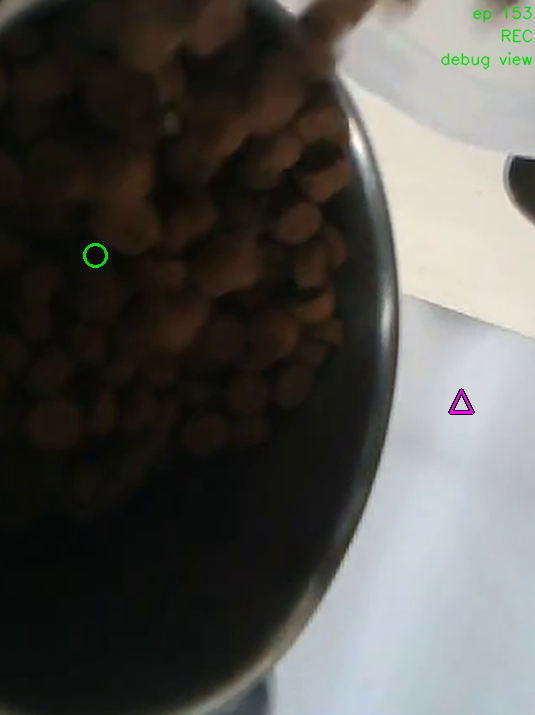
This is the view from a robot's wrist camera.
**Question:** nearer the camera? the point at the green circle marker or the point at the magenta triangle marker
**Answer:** point at the green circle marker

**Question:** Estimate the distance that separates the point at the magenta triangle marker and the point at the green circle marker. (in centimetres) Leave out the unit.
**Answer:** 53.2

